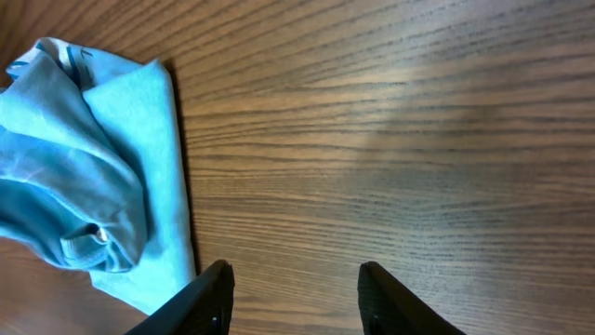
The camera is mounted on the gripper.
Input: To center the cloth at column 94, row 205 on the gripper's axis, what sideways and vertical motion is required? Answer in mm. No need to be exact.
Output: Move the gripper 146 mm left and 45 mm down.
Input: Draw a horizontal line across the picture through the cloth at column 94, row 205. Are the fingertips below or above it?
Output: The fingertips appear below the cloth at column 94, row 205 in the picture.
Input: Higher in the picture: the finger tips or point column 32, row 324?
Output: The finger tips are higher in the picture.
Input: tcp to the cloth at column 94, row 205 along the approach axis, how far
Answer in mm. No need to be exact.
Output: 113 mm from the fingertips.
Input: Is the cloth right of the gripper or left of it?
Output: Confirmed: left.
